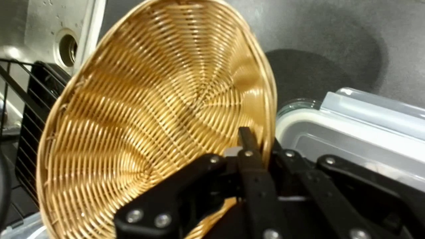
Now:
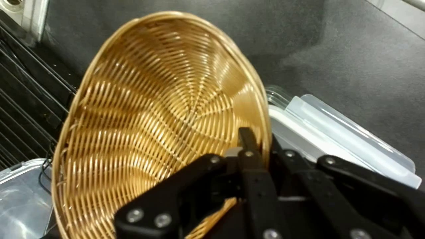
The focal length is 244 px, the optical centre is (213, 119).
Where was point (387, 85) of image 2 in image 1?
out of view
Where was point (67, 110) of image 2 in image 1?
hidden
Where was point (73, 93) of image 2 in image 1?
hidden
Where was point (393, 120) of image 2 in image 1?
out of view
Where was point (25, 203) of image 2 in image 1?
out of view
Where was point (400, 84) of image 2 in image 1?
out of view
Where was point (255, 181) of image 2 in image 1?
on the gripper
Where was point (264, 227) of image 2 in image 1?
on the gripper
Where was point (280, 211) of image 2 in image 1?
on the gripper
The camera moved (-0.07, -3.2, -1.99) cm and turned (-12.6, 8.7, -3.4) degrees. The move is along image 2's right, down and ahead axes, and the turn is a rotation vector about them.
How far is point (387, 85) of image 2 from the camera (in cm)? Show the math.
Match in image 1: out of view, so can't triangulate
Depth ≈ 23.5 cm
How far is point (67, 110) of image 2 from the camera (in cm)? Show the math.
Match in image 1: hidden, so can't triangulate
Depth ≈ 36.8 cm
